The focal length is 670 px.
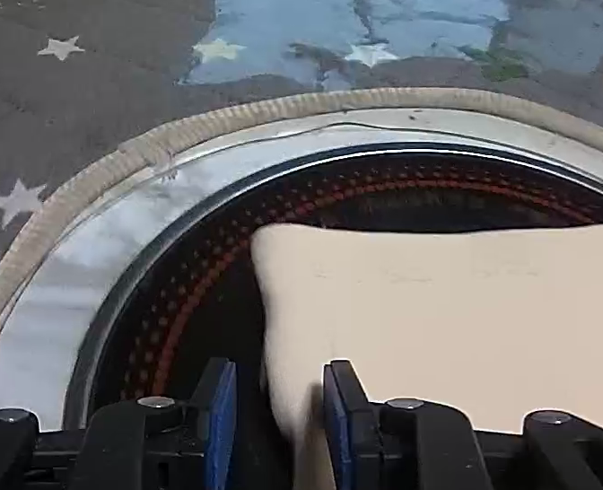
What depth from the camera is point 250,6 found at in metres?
0.367

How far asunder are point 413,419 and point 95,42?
300 mm

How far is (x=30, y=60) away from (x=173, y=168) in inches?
5.01

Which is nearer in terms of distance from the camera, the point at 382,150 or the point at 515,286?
the point at 515,286

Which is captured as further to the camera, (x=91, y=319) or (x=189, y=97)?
(x=189, y=97)

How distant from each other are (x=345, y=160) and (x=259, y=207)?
0.149 feet

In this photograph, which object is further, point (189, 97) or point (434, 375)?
point (189, 97)

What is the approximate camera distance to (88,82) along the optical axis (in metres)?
0.310

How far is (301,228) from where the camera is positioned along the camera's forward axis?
0.746ft

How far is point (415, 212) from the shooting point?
254mm

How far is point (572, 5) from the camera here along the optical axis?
39.6 centimetres

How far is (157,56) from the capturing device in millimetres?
326

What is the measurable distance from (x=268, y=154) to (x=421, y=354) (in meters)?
0.117

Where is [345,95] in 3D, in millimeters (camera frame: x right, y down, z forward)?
(21, -69, 303)

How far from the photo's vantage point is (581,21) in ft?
1.238

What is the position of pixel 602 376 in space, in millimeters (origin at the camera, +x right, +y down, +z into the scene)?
(95, 42, 194)

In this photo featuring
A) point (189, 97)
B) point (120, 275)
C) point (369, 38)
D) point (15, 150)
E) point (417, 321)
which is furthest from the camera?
point (369, 38)

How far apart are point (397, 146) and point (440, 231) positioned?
2.02 inches

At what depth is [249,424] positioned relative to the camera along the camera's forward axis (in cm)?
18.5

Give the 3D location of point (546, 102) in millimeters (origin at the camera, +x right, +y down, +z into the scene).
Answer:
(121, -69, 308)

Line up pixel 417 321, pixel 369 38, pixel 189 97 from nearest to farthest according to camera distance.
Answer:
pixel 417 321 → pixel 189 97 → pixel 369 38

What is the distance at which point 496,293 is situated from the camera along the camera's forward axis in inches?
8.51

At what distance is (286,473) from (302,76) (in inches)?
7.90
